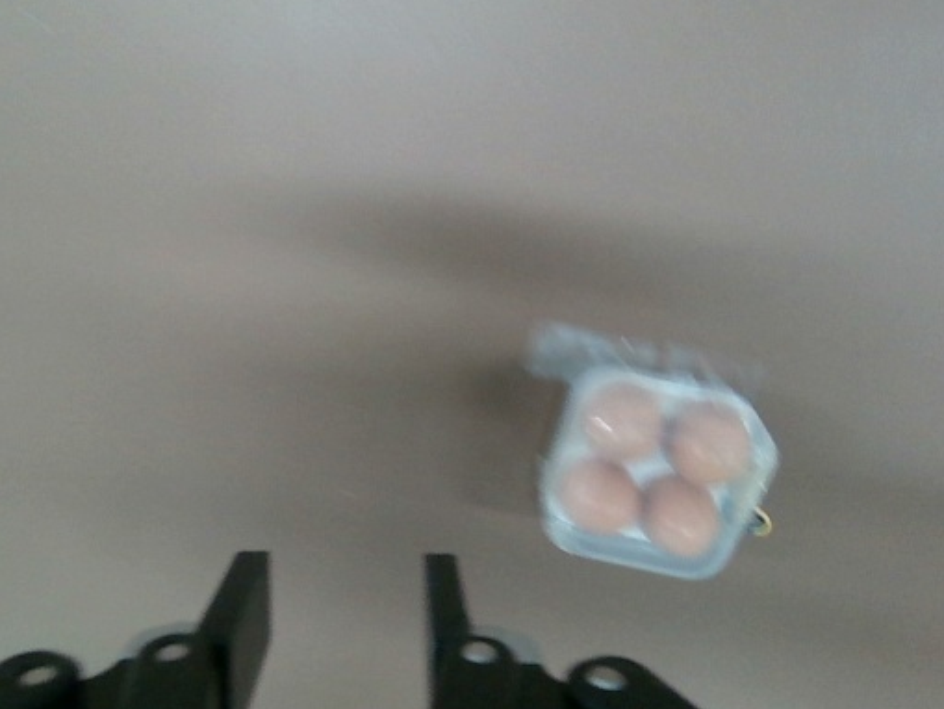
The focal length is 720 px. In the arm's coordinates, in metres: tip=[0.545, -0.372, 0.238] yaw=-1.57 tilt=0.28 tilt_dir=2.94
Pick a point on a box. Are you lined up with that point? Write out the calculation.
Box: at (655, 472)
Going straight down, the gripper lands at: (396, 275)
Error right in the image ≈ 0.143 m
Error up in the image ≈ -0.102 m
Image right, in the arm's axes = (cos(yaw), sin(yaw)) = (cos(-1.57), sin(-1.57)) = (0.001, -1.000)
Image up, in the arm's axes = (-sin(yaw), cos(yaw)) = (1.000, 0.001)
Move = error right * image right + error up * image up = 0.143 * (0.001, -1.000) + (-0.102) * (1.000, 0.001) = (-0.102, -0.143) m
Goal = tip + move = (0.545, -0.372) + (-0.102, -0.143) = (0.443, -0.515) m
Distance to move = sqrt((-0.102)^2 + (-0.143)^2) = 0.176 m
Lined up (within 0.02 m)? 0.176 >= 0.02, so no
